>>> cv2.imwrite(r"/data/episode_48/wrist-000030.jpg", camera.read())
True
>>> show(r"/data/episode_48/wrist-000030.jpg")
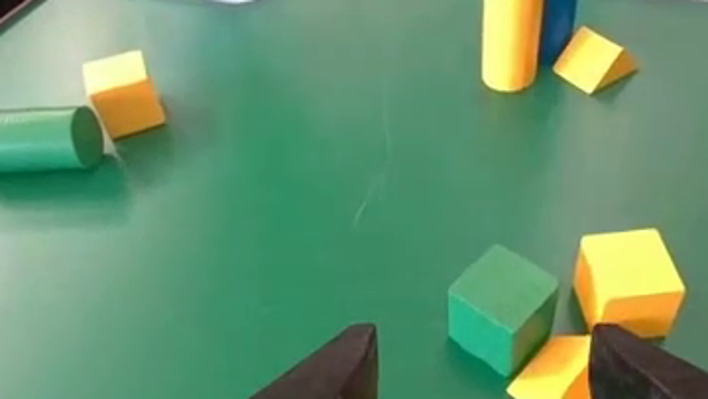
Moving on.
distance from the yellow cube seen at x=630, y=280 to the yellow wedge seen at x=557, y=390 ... 4.8 cm
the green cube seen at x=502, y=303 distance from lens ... 22.2 cm
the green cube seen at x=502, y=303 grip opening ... 4.0 cm
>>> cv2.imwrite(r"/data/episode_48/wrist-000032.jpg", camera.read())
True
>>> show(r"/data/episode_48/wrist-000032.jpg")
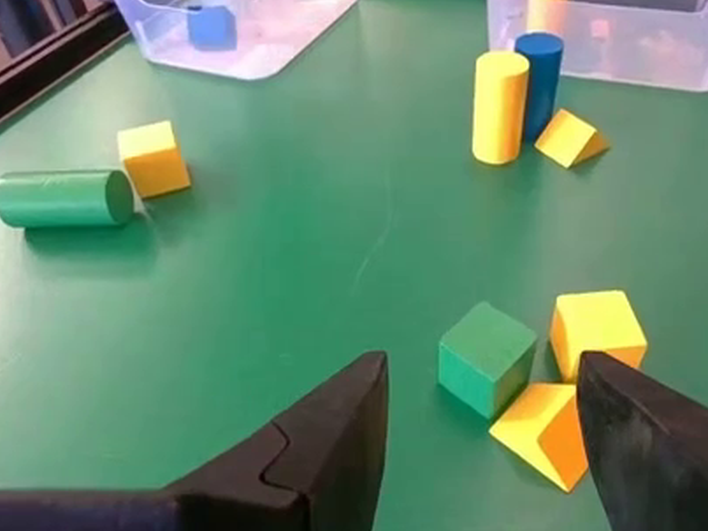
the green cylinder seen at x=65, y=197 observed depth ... 30.7 cm
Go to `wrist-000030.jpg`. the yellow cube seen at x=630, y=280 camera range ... 22.7 cm
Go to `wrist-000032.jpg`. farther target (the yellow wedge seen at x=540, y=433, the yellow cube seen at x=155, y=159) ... The yellow cube
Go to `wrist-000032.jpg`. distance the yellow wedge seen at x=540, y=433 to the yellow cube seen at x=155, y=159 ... 26.7 cm
